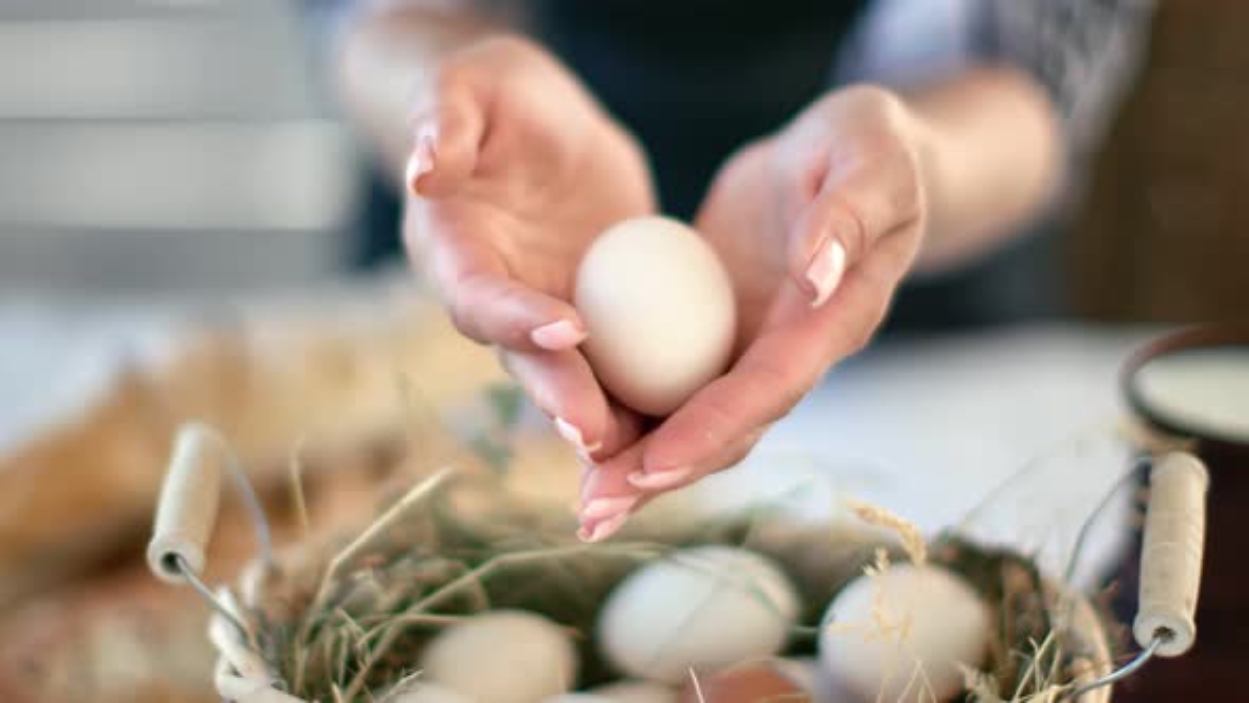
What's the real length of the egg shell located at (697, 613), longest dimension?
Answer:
5.3 centimetres.
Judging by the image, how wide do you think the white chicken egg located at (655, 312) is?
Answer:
4.3 centimetres.
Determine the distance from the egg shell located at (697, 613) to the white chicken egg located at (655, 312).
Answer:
9.2 centimetres.
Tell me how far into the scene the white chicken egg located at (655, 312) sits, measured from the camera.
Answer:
55.4 centimetres.
